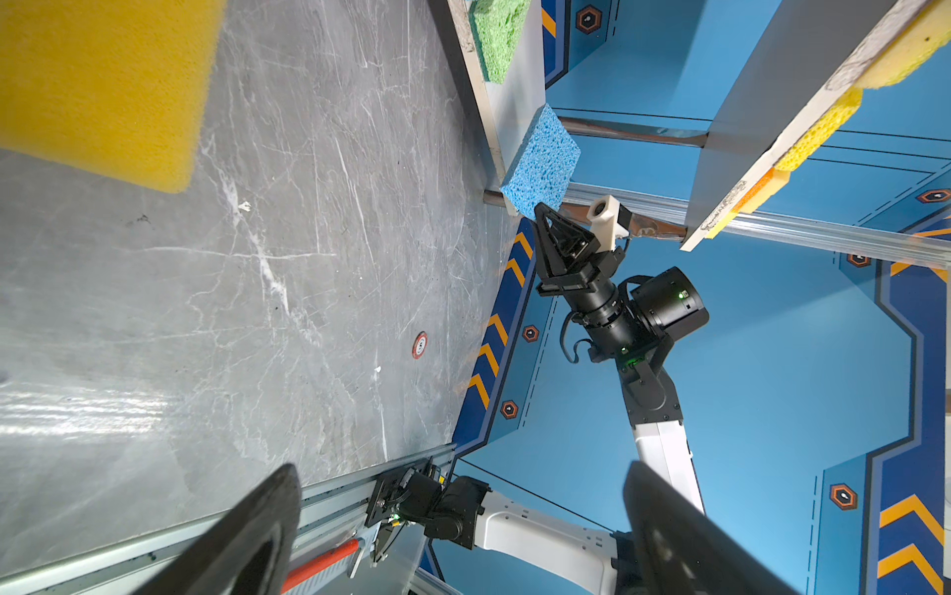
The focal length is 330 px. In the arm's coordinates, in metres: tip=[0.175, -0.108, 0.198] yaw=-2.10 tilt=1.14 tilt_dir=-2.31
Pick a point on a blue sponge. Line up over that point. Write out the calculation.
Blue sponge: at (546, 157)
Where the gripper would land: (89, 295)
Error right in the picture ≈ 0.362 m
Error up in the picture ≈ -0.021 m, ignoring height (the point only appears above the landing spot because of the viewpoint)
Picture right, in the arm's axes = (cos(yaw), sin(yaw)) = (cos(-2.10), sin(-2.10)) = (-0.505, -0.863)
Picture up, in the arm's axes = (-sin(yaw), cos(yaw)) = (0.863, -0.505)
Move = error right × picture right + error up × picture up = 0.362 × (-0.505, -0.863) + (-0.021) × (0.863, -0.505) = (-0.201, -0.302) m
Target = tip + move = (0.175, -0.108) + (-0.201, -0.302) = (-0.026, -0.410) m
Length of the move = √((-0.201)² + (-0.302)²) = 0.363 m
Lined up already (within 0.02 m)? 0.363 ≥ 0.02, so no
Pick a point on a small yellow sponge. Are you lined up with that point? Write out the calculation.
Small yellow sponge: at (107, 65)
Where the gripper would land: (89, 295)
Error right in the picture ≈ 0.041 m
Error up in the picture ≈ 0.084 m
Picture right, in the arm's axes = (cos(yaw), sin(yaw)) = (cos(-2.10), sin(-2.10)) = (-0.505, -0.863)
Picture up, in the arm's axes = (-sin(yaw), cos(yaw)) = (0.863, -0.505)
Move = error right × picture right + error up × picture up = 0.041 × (-0.505, -0.863) + 0.084 × (0.863, -0.505) = (0.052, -0.078) m
Target = tip + move = (0.175, -0.108) + (0.052, -0.078) = (0.227, -0.186) m
Length of the move = √(0.052² + (-0.078)²) = 0.094 m
Lined up (within 0.02 m)? 0.094 ≥ 0.02, so no
